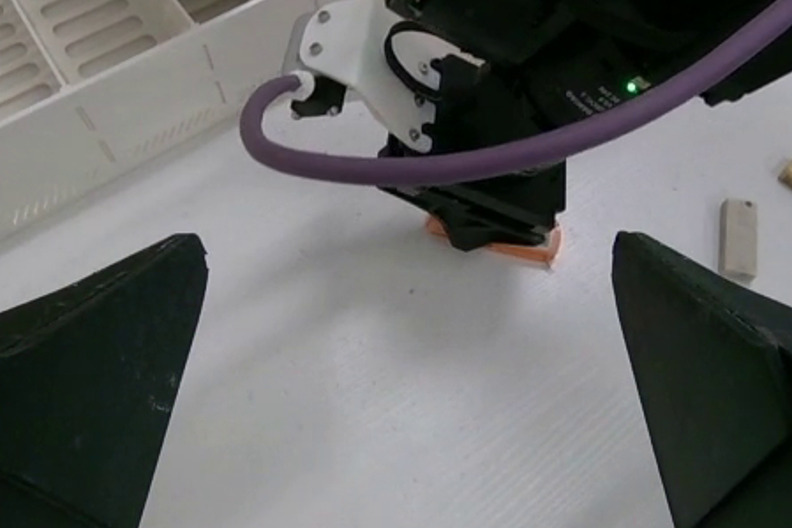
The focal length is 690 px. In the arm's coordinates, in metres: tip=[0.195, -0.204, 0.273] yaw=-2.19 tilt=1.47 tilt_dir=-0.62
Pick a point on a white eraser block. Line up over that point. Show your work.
White eraser block: pixel (736, 214)
Spot straight below the gripper: (401, 473)
Gap right in the picture: about 0.215 m
Gap up in the picture: about 0.156 m
Picture right, in the arm's axes = (cos(yaw), sin(yaw)) = (cos(-2.19), sin(-2.19)) = (-0.580, -0.814)
Picture up, in the arm's axes = (-sin(yaw), cos(yaw)) = (0.814, -0.580)
Move = gap right * picture right + gap up * picture up = 0.215 * (-0.580, -0.814) + 0.156 * (0.814, -0.580) = (0.002, -0.265) m
New position = tip + move = (0.195, -0.204) + (0.002, -0.265) = (0.197, -0.469) m
Length of the move = sqrt(0.002^2 + (-0.265)^2) = 0.265 m
Lined up already (within 0.02 m)? 0.265 >= 0.02, so no
